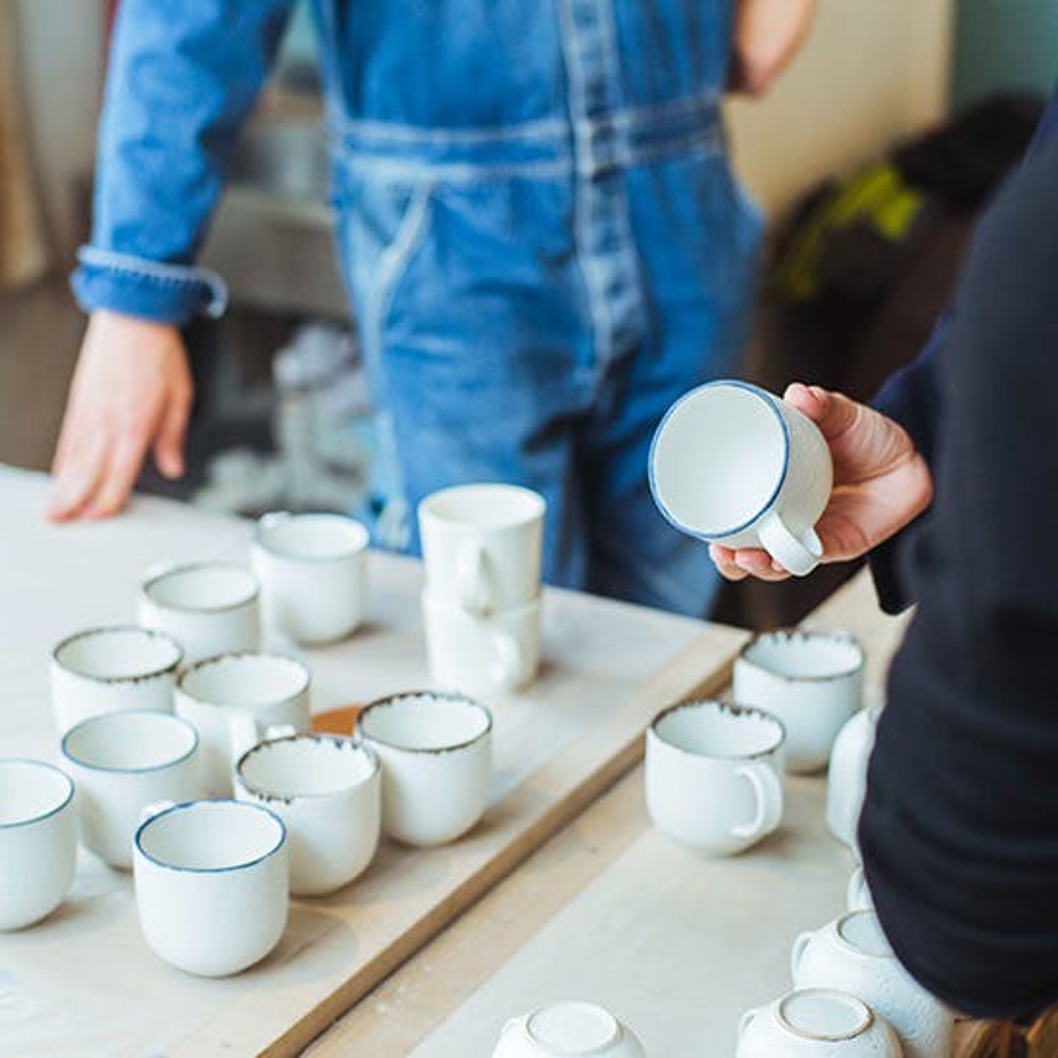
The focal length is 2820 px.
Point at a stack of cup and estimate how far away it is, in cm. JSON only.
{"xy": [481, 585], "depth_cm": 180.0}
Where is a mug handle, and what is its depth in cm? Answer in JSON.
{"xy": [762, 801], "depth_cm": 161.7}
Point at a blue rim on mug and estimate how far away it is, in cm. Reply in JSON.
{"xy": [770, 497], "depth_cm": 149.2}
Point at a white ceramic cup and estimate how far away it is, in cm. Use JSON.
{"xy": [743, 472], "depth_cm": 156.8}
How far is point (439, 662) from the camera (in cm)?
184.4
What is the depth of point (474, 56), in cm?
220.2
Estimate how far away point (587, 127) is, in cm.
222.7
